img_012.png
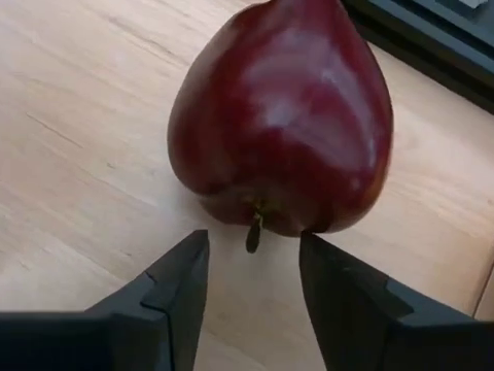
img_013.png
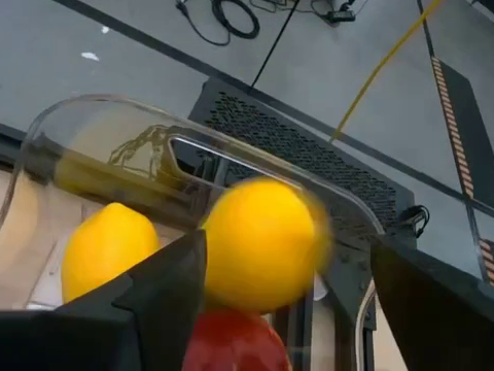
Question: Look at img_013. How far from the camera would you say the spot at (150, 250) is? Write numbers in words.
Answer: One hundred seventy-six millimetres

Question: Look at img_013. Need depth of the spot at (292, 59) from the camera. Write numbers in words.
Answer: One thousand eight hundred seventy-nine millimetres

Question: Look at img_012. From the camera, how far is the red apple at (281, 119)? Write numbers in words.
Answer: Eighty-four millimetres

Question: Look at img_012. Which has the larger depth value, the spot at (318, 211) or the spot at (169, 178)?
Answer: The spot at (169, 178)

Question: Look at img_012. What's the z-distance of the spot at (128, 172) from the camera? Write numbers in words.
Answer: One hundred forty millimetres

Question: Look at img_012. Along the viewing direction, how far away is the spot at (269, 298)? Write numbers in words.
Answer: One hundred thirty-seven millimetres

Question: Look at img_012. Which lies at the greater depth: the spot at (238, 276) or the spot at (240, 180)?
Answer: The spot at (238, 276)

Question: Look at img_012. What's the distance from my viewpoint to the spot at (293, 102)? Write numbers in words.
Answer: Eighty-five millimetres

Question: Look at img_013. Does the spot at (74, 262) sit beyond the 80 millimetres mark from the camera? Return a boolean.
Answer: True

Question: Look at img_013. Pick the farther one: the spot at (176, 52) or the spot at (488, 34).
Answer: The spot at (488, 34)

